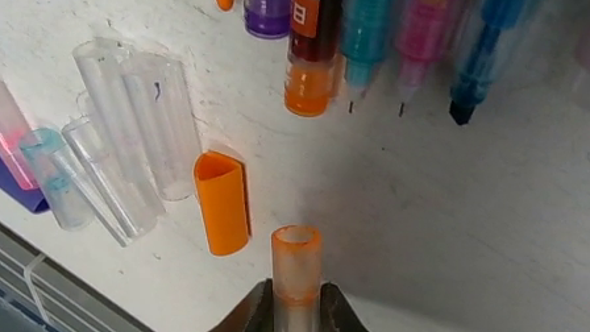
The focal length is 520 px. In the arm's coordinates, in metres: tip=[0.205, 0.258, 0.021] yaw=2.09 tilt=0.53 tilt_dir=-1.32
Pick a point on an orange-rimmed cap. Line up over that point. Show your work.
Orange-rimmed cap: at (298, 258)
Going straight down, the gripper lands at: (297, 295)
Offset right in the picture: about 0.004 m
Offset up in the picture: about 0.021 m
Picture right, in the arm's axes = (cos(yaw), sin(yaw)) = (cos(2.09), sin(2.09)) = (-0.496, 0.868)
Picture up, in the arm's axes = (-sin(yaw), cos(yaw)) = (-0.868, -0.496)
Move = offset right * picture right + offset up * picture up = 0.004 * (-0.496, 0.868) + 0.021 * (-0.868, -0.496) = (-0.020, -0.007) m
New position = tip + move = (0.205, 0.258) + (-0.020, -0.007) = (0.185, 0.251) m
Length of the move = sqrt((-0.020)^2 + (-0.007)^2) = 0.021 m
Lined up before moving (within 0.02 m)? 0.021 >= 0.02, so no
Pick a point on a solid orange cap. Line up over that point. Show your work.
Solid orange cap: at (221, 202)
Going straight down, the gripper lands at: (297, 295)
Offset right in the picture: about -0.023 m
Offset up in the picture: about 0.025 m
Picture right, in the arm's axes = (cos(yaw), sin(yaw)) = (cos(2.09), sin(2.09)) = (-0.496, 0.868)
Picture up, in the arm's axes = (-sin(yaw), cos(yaw)) = (-0.868, -0.496)
Move = offset right * picture right + offset up * picture up = -0.023 * (-0.496, 0.868) + 0.025 * (-0.868, -0.496) = (-0.010, -0.032) m
New position = tip + move = (0.205, 0.258) + (-0.010, -0.032) = (0.195, 0.226) m
Length of the move = sqrt((-0.010)^2 + (-0.032)^2) = 0.034 m
Lined up before moving (within 0.02 m)? 0.034 >= 0.02, so no
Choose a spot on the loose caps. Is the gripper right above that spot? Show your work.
Loose caps: at (121, 125)
Going straight down, the gripper lands at: (297, 295)
Offset right in the picture: about -0.053 m
Offset up in the picture: about 0.040 m
Picture right, in the arm's axes = (cos(yaw), sin(yaw)) = (cos(2.09), sin(2.09)) = (-0.496, 0.868)
Picture up, in the arm's axes = (-sin(yaw), cos(yaw)) = (-0.868, -0.496)
Move = offset right * picture right + offset up * picture up = -0.053 * (-0.496, 0.868) + 0.040 * (-0.868, -0.496) = (-0.008, -0.066) m
New position = tip + move = (0.205, 0.258) + (-0.008, -0.066) = (0.197, 0.192) m
Length of the move = sqrt((-0.008)^2 + (-0.066)^2) = 0.066 m
Lined up (within 0.02 m)? 0.066 >= 0.02, so no
